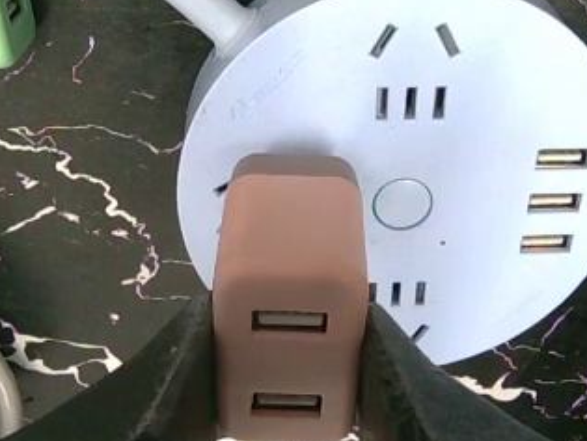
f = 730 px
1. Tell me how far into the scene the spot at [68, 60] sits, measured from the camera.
7 in.
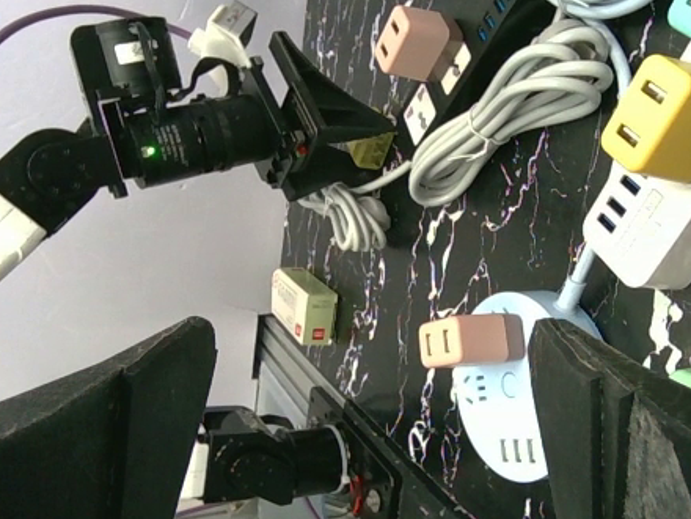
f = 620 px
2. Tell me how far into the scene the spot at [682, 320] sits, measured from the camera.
11 in.
